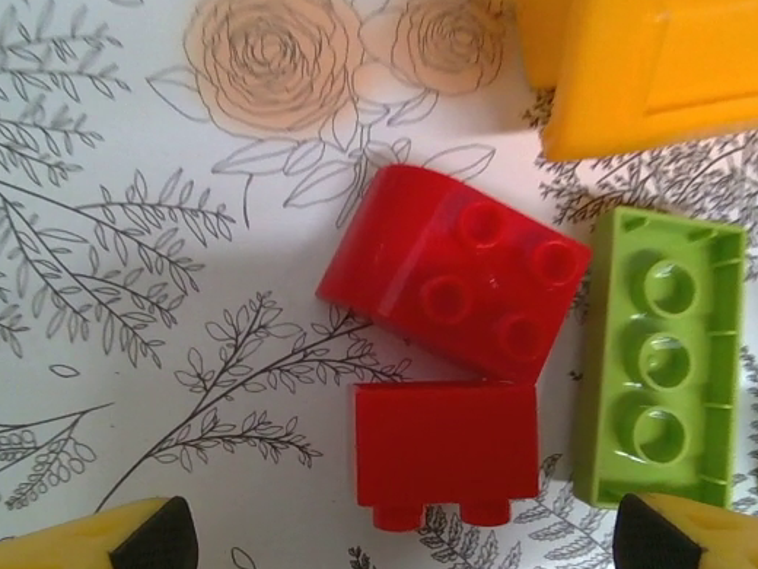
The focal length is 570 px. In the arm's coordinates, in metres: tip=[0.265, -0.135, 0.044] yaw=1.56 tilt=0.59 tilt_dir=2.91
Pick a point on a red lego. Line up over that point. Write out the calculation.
Red lego: pixel (445, 266)
Where the gripper would land: (403, 520)
Gap right in the picture ≈ 0.011 m
Gap up in the picture ≈ 0.045 m
Picture right, in the arm's axes = (cos(yaw), sin(yaw)) = (cos(1.56), sin(1.56)) = (0.011, 1.000)
Picture up, in the arm's axes = (-sin(yaw), cos(yaw)) = (-1.000, 0.011)
Move = gap right · picture right + gap up · picture up = 0.011 · (0.011, 1.000) + 0.045 · (-1.000, 0.011) = (-0.045, 0.011) m
Target = tip + move = (0.265, -0.135) + (-0.045, 0.011) = (0.220, -0.124) m
Distance to move = √((-0.045)² + 0.011²) = 0.046 m
Lined up already (within 0.02 m)? 0.046 ≥ 0.02, so no
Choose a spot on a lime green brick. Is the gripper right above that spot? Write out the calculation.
Lime green brick: pixel (656, 415)
Where the gripper would land: (403, 520)
Gap right in the picture ≈ 0.060 m
Gap up in the picture ≈ 0.015 m
Picture right, in the arm's axes = (cos(yaw), sin(yaw)) = (cos(1.56), sin(1.56)) = (0.011, 1.000)
Picture up, in the arm's axes = (-sin(yaw), cos(yaw)) = (-1.000, 0.011)
Move = gap right · picture right + gap up · picture up = 0.060 · (0.011, 1.000) + 0.015 · (-1.000, 0.011) = (-0.014, 0.060) m
Target = tip + move = (0.265, -0.135) + (-0.014, 0.060) = (0.251, -0.075) m
Distance to move = √((-0.014)² + 0.060²) = 0.062 m
Lined up (within 0.02 m)? 0.062 ≥ 0.02, so no
